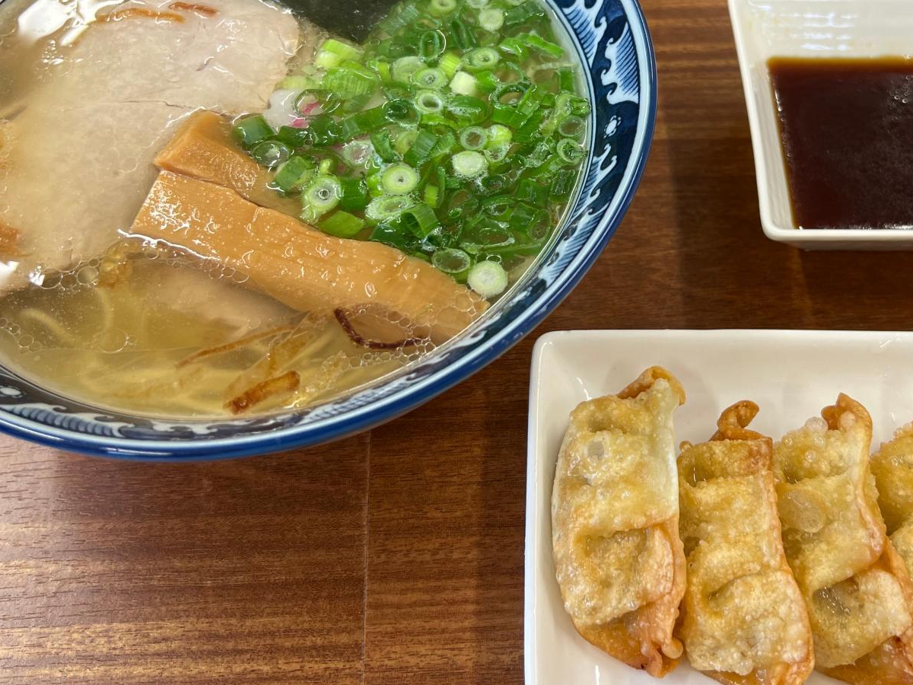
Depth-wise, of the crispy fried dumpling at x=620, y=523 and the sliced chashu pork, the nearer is the crispy fried dumpling.
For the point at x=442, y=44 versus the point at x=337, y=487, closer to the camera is the point at x=337, y=487.
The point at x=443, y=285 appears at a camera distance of 29.7 cm.
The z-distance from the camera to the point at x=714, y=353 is 30.4 cm.
